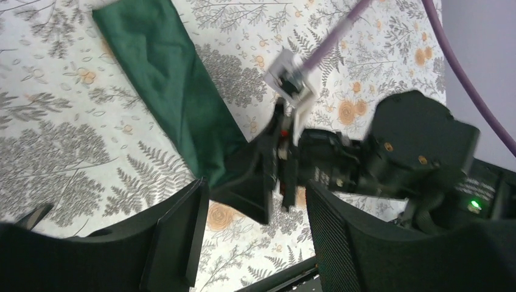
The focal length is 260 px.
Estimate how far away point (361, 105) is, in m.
0.495
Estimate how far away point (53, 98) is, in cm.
26.0
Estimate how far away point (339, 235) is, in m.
0.085
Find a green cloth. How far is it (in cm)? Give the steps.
Pixel: (140, 24)
Edges: (145, 104), (205, 69)
Size in pixels = √((205 − 145)² + (104 − 69)²) = 69 px
Physical size ≈ 8.3 cm
Depth = focal length × physical size / size in pixels = 260 × 8.3 / 69 = 31.3 cm
